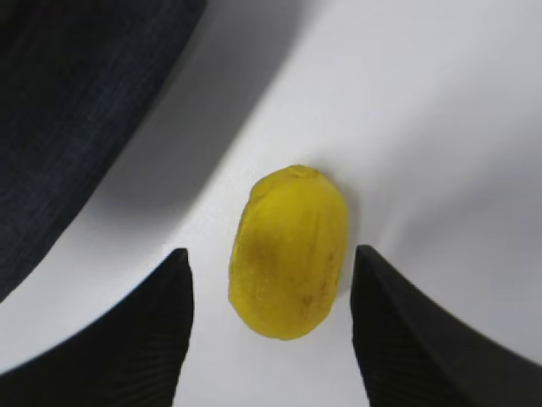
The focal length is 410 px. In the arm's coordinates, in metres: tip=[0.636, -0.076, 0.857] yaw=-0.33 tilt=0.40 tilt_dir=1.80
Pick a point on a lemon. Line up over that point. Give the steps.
Lemon: at (288, 249)
Where the gripper would land: (286, 250)
Offset right in the picture ≈ 0.001 m
Offset up in the picture ≈ 0.000 m
Picture right, in the arm's axes = (cos(yaw), sin(yaw)) = (cos(-0.33), sin(-0.33)) = (0.946, -0.324)
Picture up, in the arm's axes = (-sin(yaw), cos(yaw)) = (0.324, 0.946)
Move = offset right × picture right + offset up × picture up = 0.001 × (0.946, -0.324) + 0.000 × (0.324, 0.946) = (0.001, 0.000) m
New position = tip + move = (0.636, -0.076) + (0.001, 0.000) = (0.637, -0.076) m
Distance to move = √(0.001² + 0.000²) = 0.001 m
Lined up to begin with (within 0.02 m)? 0.001 < 0.02, so yes
